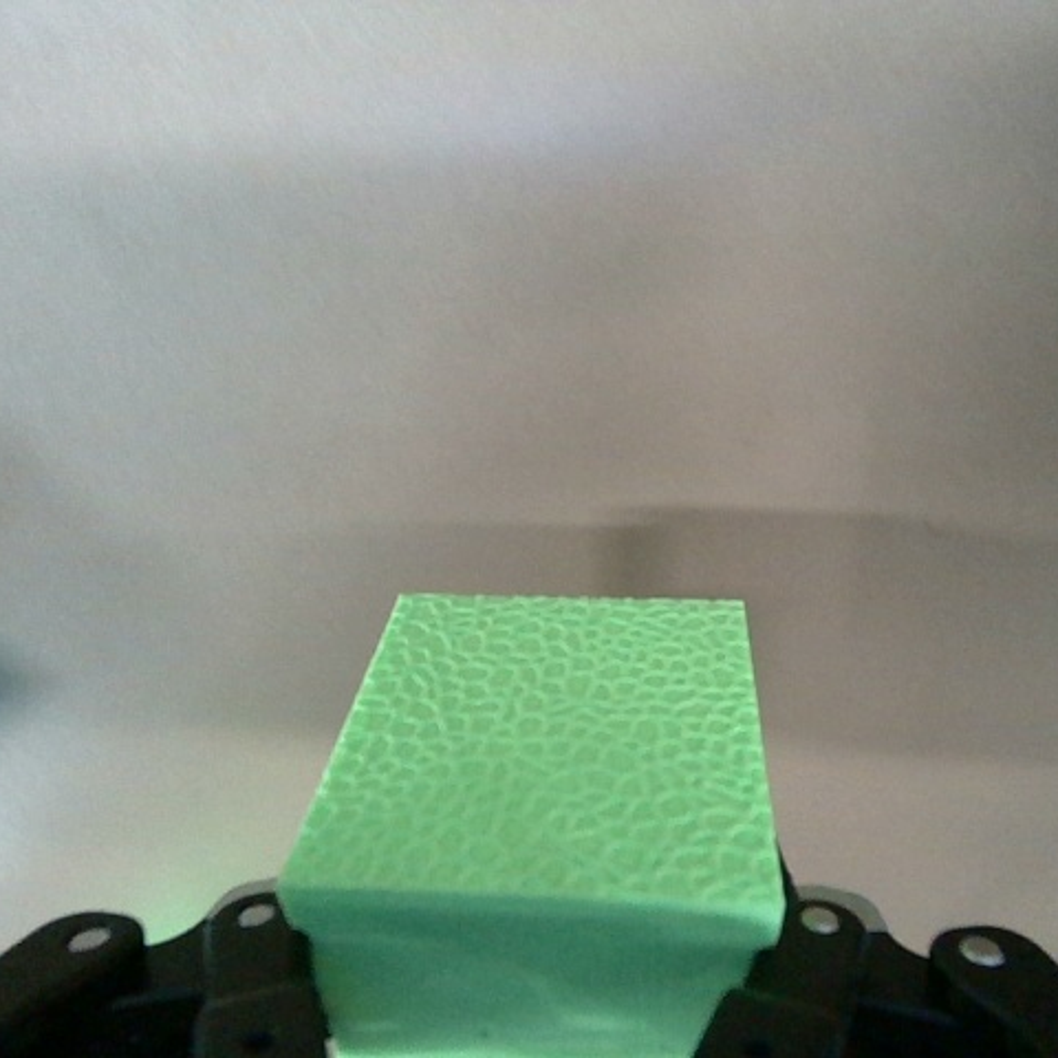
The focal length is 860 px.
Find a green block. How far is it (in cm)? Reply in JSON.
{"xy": [534, 871], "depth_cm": 10.0}
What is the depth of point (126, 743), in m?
0.26
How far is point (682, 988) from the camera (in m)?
0.10
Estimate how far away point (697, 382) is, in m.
0.17
